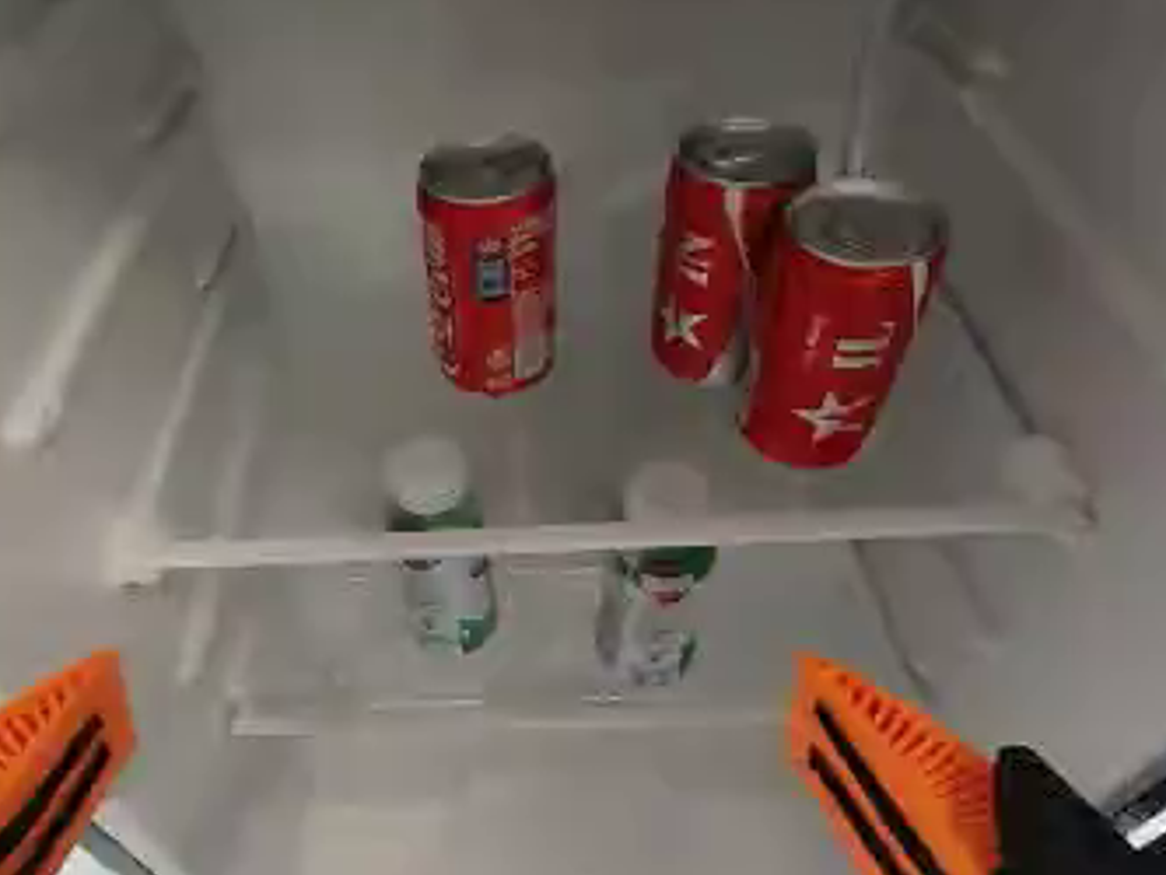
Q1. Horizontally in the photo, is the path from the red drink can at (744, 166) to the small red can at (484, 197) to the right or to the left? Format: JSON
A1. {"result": "left"}

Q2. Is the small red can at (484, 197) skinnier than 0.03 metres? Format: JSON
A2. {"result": false}

